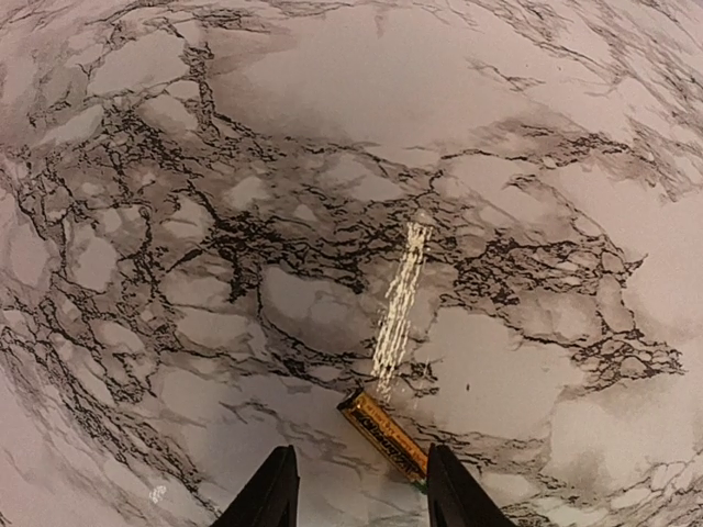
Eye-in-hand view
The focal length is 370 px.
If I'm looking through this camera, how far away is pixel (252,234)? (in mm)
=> 125mm or so.
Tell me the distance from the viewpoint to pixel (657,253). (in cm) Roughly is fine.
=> 13cm.
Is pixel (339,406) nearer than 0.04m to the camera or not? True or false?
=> False.
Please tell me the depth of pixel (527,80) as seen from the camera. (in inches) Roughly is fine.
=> 6in or so.
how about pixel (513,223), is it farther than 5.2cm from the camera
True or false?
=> True.
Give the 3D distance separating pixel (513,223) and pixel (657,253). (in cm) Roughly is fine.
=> Approximately 8cm.
